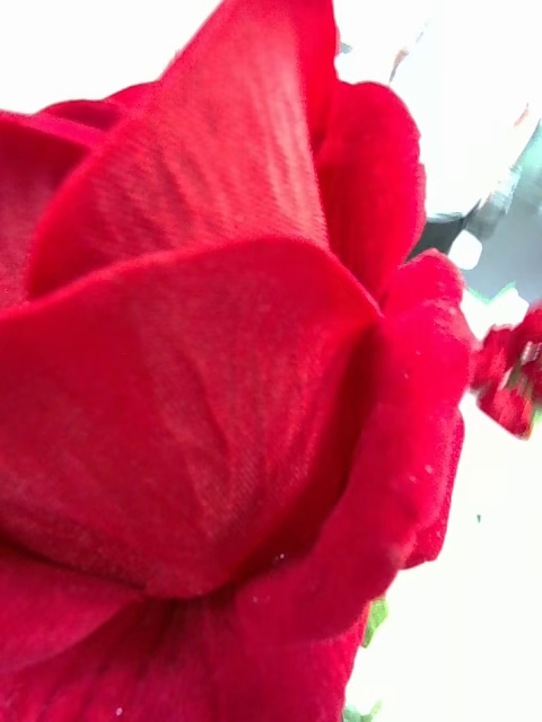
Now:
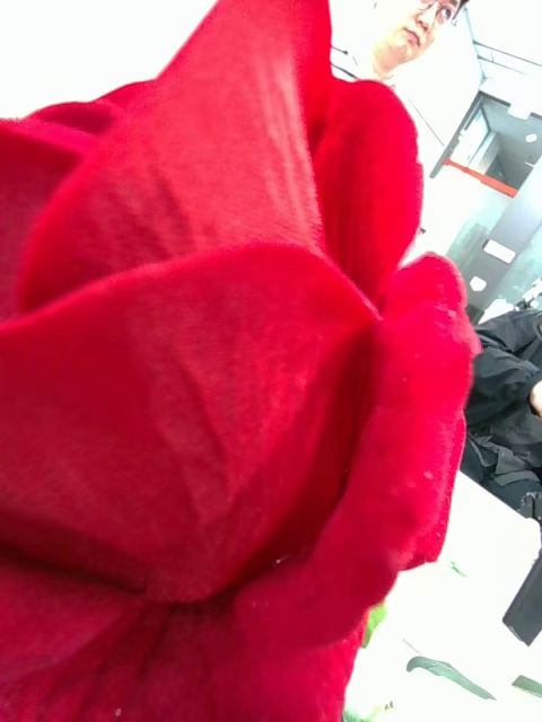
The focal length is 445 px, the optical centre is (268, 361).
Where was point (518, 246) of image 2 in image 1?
out of view
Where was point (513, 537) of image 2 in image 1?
out of view
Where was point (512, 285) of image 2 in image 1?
out of view
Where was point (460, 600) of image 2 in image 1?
out of view
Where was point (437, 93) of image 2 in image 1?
out of view
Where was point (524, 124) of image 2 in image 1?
out of view
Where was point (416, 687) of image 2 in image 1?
out of view
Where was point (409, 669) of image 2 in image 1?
out of view
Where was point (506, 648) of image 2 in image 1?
out of view
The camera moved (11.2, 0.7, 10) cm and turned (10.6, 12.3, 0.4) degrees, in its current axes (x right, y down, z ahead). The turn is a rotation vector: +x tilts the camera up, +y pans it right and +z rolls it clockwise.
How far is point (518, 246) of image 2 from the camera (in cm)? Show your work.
Match in image 1: out of view, so can't triangulate
Depth ≈ 470.5 cm
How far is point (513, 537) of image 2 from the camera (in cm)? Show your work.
Match in image 1: out of view, so can't triangulate
Depth ≈ 67.3 cm
